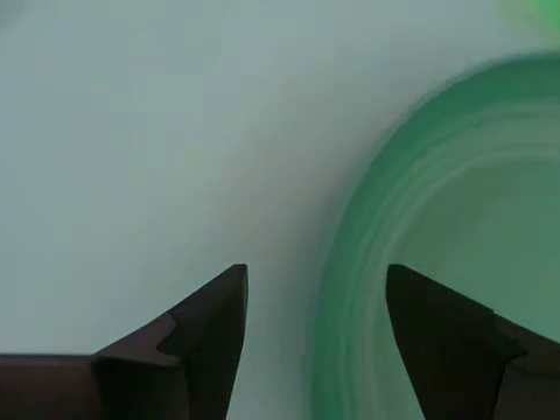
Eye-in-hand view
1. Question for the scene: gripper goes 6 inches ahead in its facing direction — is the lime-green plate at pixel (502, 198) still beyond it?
No.
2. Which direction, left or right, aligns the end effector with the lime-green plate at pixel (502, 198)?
For the lime-green plate at pixel (502, 198), it's right.
